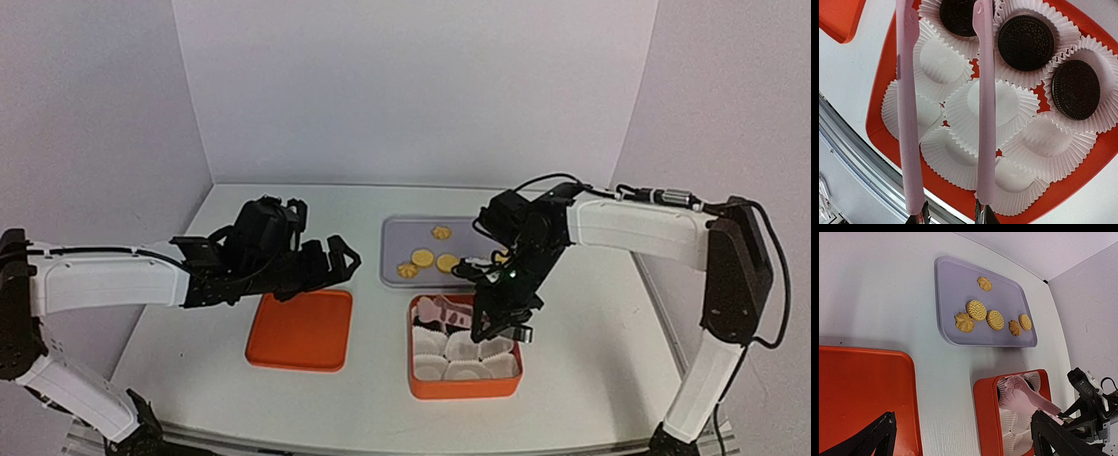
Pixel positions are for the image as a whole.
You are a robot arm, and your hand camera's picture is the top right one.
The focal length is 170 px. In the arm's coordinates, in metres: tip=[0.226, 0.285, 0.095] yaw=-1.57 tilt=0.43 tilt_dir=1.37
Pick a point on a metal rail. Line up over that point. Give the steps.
Metal rail: pixel (839, 151)
Spot straight below the gripper: (980, 156)
Error right in the image ≈ -0.300 m
Error up in the image ≈ -0.092 m, after correcting for the viewing angle (in raw pixels, the point is above the landing spot)
Image right, in the arm's axes = (cos(yaw), sin(yaw)) = (cos(-1.57), sin(-1.57)) = (0.001, -1.000)
Image up, in the arm's axes = (-sin(yaw), cos(yaw)) = (1.000, 0.001)
Move = error right × image right + error up × image up = -0.300 × (0.001, -1.000) + (-0.092) × (1.000, 0.001) = (-0.092, 0.300) m
Goal = tip + move = (0.226, 0.285) + (-0.092, 0.300) = (0.134, 0.585) m
Distance to move = √((-0.092)² + 0.300²) = 0.314 m
Lined up already (within 0.02 m)? 0.314 ≥ 0.02, so no
